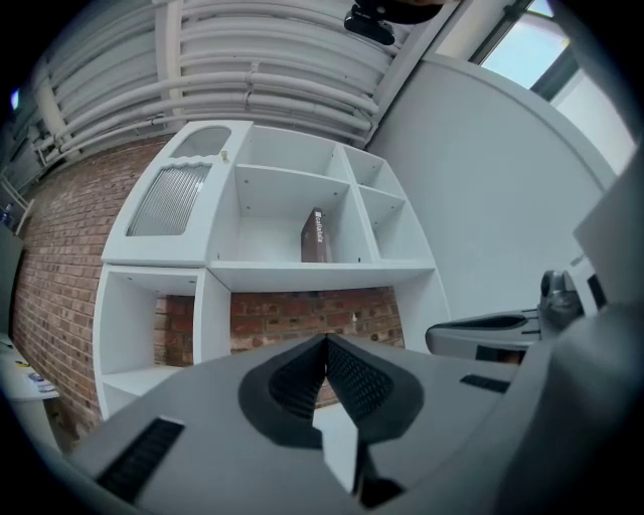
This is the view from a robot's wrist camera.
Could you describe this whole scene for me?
A dark two-fingered gripper points toward a white shelving unit that is nearly empty, with just one dark reddish-brown, book-like item standing in a compartment. Behind the unit is a brick wall, with white pipes running above it. A plain pale partition and bright windows are on the right, and part of another gripper or robot arm shows there too.
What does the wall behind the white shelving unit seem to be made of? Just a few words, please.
Reddish-brown bricks
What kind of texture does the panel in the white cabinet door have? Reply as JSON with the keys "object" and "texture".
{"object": "cabinet door panel", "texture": "vertical ridges"}
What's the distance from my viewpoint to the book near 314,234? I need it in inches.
around 18.6 in
